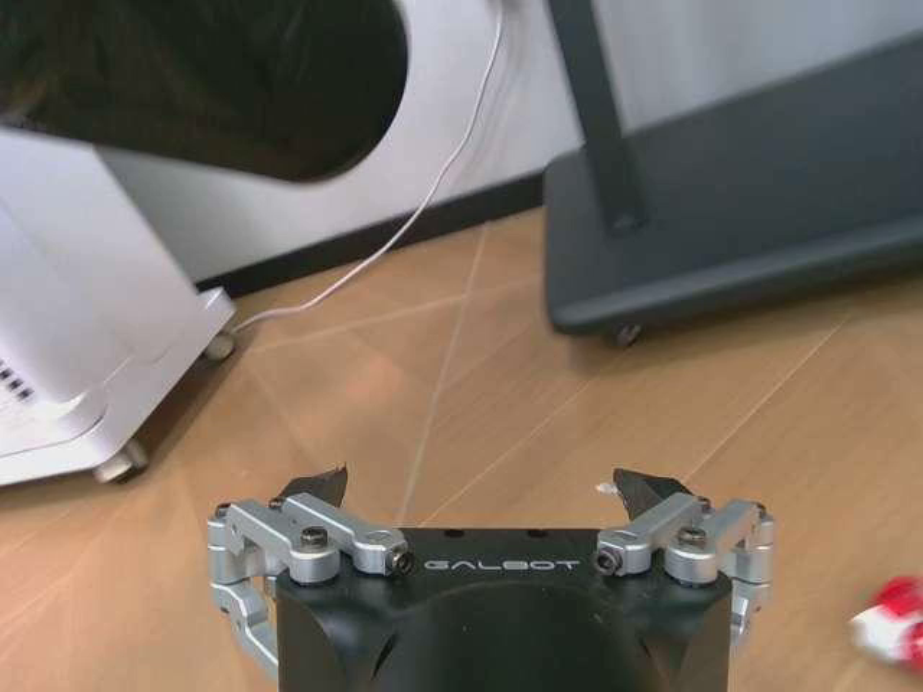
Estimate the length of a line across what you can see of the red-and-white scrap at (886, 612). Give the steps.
Actual span: about 4.0 cm
Edge pixels: (886, 583), (886, 661)
Apparent span = 661 - 583 = 78 px
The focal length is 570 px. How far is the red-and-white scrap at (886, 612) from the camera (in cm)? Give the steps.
Depth = focal length * actual span / apparent span = 570 * 4.0 / 78 = 29.2 cm
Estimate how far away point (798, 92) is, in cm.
66.5
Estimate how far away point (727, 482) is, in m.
0.40
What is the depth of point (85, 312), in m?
0.67
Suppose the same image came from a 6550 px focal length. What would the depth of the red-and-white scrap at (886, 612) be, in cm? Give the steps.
Depth = focal length * actual span / apparent span = 6550 * 4.0 / 78 = 335.9 cm
